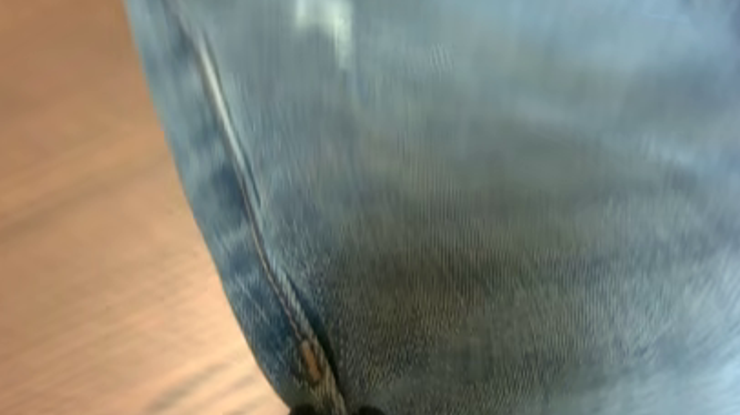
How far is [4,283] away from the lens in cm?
23.0

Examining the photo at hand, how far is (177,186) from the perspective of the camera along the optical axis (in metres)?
0.237

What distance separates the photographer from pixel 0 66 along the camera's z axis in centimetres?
23.9

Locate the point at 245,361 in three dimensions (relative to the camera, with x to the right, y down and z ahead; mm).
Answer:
(-50, 61, 231)

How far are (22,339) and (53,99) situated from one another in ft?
0.326

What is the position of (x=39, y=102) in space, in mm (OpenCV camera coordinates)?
(-138, -44, 238)

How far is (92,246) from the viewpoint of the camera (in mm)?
233

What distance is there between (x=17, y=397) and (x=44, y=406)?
1.2 cm

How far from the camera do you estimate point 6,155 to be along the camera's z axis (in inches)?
9.26

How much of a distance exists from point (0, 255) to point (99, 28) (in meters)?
0.103

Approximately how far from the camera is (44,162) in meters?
0.236

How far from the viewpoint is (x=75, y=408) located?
22.6 centimetres

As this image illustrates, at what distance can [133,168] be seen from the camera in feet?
0.777

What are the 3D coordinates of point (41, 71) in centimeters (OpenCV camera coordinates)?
(-13.8, -5.7, 23.9)

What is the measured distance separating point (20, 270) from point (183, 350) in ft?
0.244

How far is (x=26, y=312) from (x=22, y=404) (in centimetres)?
3.7

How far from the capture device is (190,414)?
22.8cm
